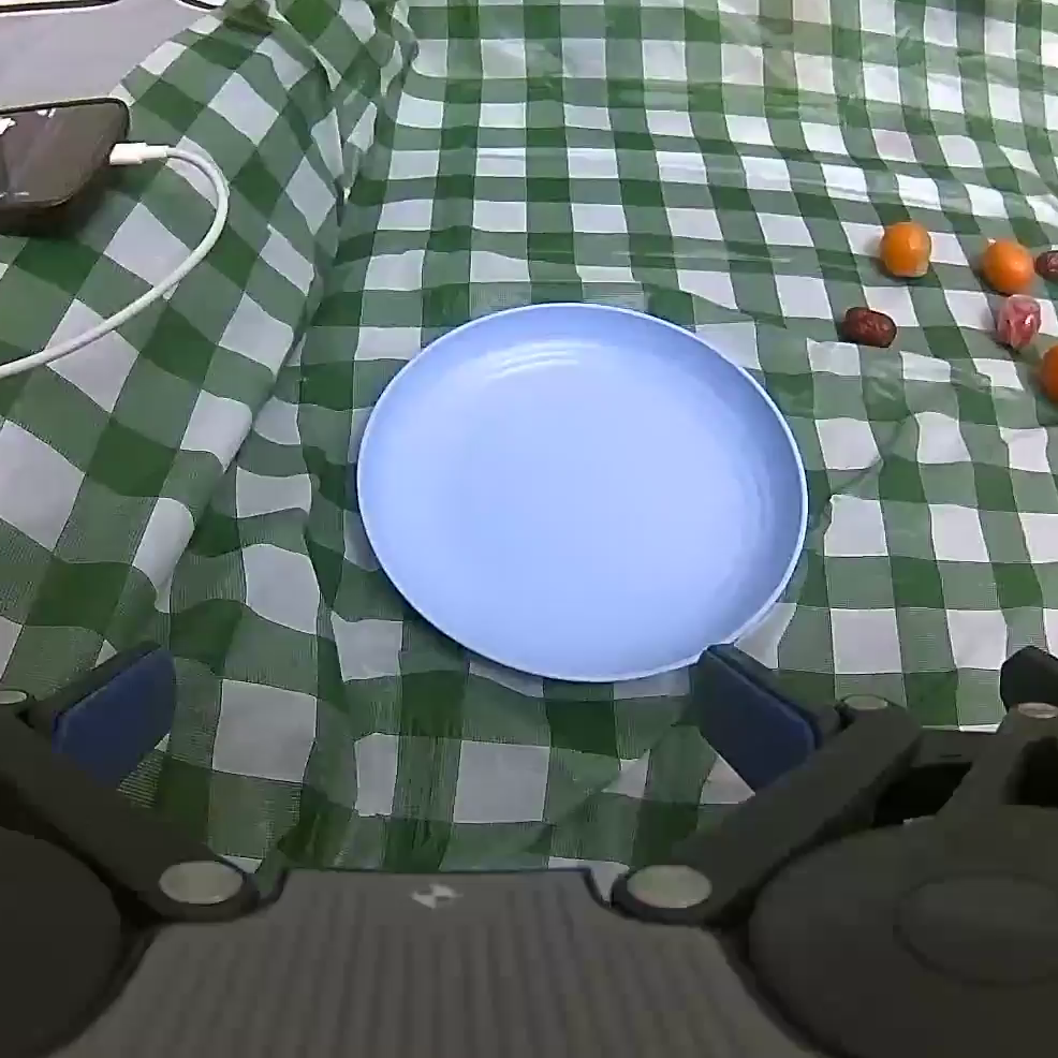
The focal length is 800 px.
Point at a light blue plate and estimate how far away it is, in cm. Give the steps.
Position in the image: (579, 488)
Endpoints: (358, 492), (805, 492)
Apparent size = 805 − 358 = 447 px
Actual size ≈ 19.8 cm
Depth = focal length × actual size / apparent size = 800 × 19.8 / 447 = 35.4 cm
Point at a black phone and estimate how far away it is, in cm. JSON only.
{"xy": [19, 169], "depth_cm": 26.4}
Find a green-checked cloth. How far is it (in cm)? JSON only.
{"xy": [627, 24], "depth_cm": 52.6}
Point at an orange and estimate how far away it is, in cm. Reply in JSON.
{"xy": [1009, 270], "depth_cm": 41.1}
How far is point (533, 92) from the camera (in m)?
0.551
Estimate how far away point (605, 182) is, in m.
0.495
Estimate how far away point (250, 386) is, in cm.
31.4
